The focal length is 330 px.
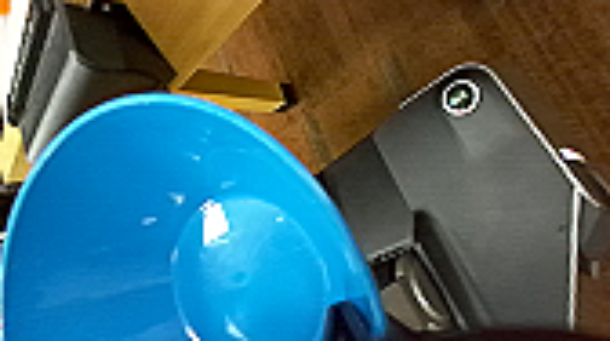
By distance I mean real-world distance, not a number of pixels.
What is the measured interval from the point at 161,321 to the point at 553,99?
0.791 meters

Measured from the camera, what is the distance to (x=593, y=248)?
0.436 m

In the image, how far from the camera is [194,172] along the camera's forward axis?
171 millimetres

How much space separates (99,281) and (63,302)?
0.018 metres

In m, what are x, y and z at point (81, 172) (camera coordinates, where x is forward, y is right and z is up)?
(0.159, -0.107, -0.001)

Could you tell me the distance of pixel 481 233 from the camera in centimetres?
50.1

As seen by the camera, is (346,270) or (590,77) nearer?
(346,270)

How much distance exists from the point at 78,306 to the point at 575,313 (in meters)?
0.548

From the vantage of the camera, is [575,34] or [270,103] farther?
[270,103]

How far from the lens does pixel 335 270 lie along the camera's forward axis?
14.2 cm

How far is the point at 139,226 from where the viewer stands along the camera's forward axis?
0.595ft

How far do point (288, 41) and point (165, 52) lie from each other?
810 millimetres

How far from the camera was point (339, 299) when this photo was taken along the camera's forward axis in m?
0.137

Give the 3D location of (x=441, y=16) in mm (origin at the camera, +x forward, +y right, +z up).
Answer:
(786, 329, 371)

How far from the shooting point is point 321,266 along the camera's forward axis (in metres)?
0.153

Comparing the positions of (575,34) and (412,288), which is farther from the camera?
(575,34)

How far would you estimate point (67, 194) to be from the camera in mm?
161

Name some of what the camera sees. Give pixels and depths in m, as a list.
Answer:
- blue bowl (183, 237): 0.193 m
